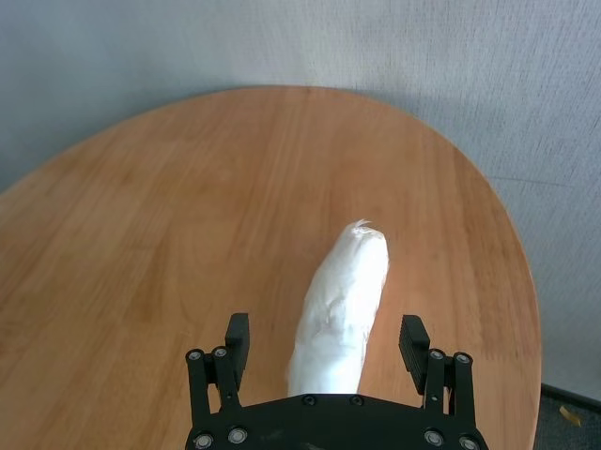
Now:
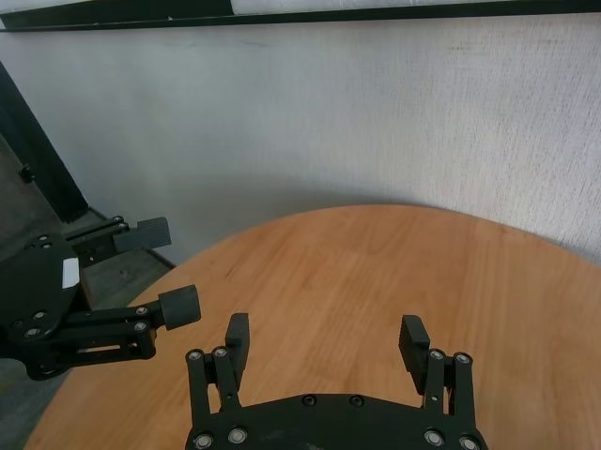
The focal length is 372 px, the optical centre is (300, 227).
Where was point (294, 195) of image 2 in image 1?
[135, 113]
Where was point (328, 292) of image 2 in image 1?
[146, 180]
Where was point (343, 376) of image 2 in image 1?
[155, 244]
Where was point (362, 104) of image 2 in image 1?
out of view
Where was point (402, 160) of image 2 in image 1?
[208, 43]
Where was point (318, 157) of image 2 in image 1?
[137, 62]
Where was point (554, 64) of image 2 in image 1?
out of view
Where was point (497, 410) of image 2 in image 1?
[283, 230]
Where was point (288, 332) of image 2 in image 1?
[107, 223]
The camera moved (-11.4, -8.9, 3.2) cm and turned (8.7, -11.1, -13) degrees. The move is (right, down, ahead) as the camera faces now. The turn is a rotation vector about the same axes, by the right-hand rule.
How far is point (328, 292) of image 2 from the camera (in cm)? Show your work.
Match in image 1: (146, 180)
Lens distortion: small
With the camera's turn undone = (146, 180) rotated by (-8.7, 11.1, 13) degrees = (233, 214)
Parallax in x = 233 - 328 = -95 px
Pixels from centre = 233 - 300 = -67 px
Depth = (focal length * move right - pixels from centre * move ahead) / parallax = (372 * (-11.4) - (-67) * 3.2) / (-95) = (-4240.8 - (-214.4)) / (-95) = -4026.4 / (-95) = 42.4 cm
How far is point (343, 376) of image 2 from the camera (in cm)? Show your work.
Match in image 1: (155, 244)
Lens distortion: small
With the camera's turn undone = (155, 244) rotated by (-8.7, 11.1, 13) degrees = (225, 275)
Parallax in x = 225 - 343 = -118 px
Pixels from centre = 225 - 300 = -75 px
Depth = (focal length * move right - pixels from centre * move ahead) / parallax = (372 * (-11.4) - (-75) * 3.2) / (-118) = (-4240.8 - (-240)) / (-118) = -4000.8 / (-118) = 33.9 cm
